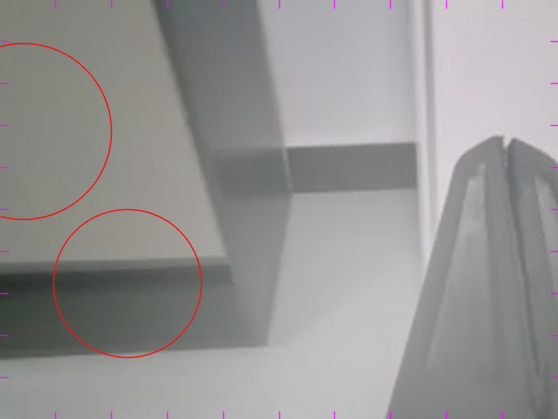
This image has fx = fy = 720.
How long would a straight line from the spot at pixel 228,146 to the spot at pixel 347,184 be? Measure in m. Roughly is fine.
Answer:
Approximately 0.30 m.
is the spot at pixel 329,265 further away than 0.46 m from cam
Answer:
Yes.
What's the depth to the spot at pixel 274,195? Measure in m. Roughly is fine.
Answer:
Maybe 0.87 m.
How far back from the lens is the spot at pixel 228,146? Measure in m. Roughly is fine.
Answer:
Roughly 0.69 m.
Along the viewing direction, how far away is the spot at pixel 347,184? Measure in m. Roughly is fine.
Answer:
Close to 0.96 m.
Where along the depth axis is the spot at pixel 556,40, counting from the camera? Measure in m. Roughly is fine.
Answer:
0.51 m from the camera.
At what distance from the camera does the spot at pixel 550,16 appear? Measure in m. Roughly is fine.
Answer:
Maybe 0.50 m.
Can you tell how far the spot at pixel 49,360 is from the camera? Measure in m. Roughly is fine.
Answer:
Maybe 0.84 m.
